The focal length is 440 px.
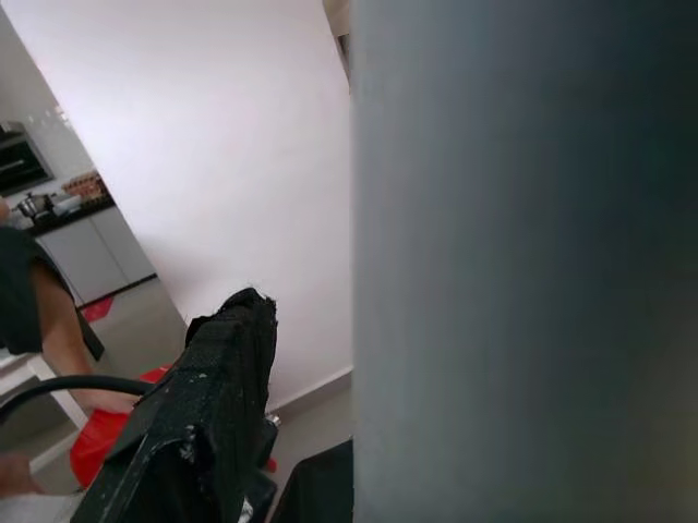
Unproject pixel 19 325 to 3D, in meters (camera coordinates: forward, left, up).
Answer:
(0.936, 0.705, -0.143)

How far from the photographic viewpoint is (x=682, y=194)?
0.047m

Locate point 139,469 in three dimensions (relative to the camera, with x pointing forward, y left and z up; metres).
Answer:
(0.059, 0.029, -0.028)

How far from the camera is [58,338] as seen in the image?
0.994m

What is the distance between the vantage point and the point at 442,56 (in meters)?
0.051

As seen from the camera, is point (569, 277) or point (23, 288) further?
point (23, 288)

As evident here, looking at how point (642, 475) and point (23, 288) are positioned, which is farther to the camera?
point (23, 288)

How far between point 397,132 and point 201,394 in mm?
48

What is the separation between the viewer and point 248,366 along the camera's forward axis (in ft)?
0.267

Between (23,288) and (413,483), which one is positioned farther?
(23,288)

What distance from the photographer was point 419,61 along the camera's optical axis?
0.052 m

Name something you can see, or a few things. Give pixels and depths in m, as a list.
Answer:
- person [43, 316]: 0.965 m
- leg [524, 263]: 0.051 m

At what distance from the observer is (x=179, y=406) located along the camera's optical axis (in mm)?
66

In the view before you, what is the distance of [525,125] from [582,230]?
0.013 metres

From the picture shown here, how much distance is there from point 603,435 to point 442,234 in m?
0.032

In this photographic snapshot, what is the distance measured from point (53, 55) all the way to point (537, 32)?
1.191m

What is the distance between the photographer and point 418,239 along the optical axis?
54mm

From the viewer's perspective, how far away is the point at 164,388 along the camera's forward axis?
0.070 metres
